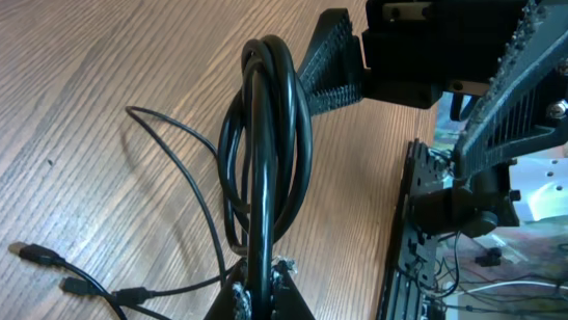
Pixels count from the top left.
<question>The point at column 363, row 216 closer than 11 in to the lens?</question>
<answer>No.</answer>
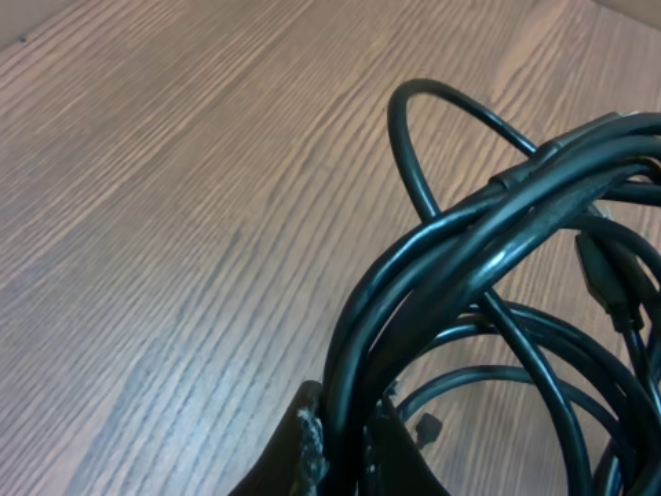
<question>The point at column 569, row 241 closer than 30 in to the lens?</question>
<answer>Yes.</answer>
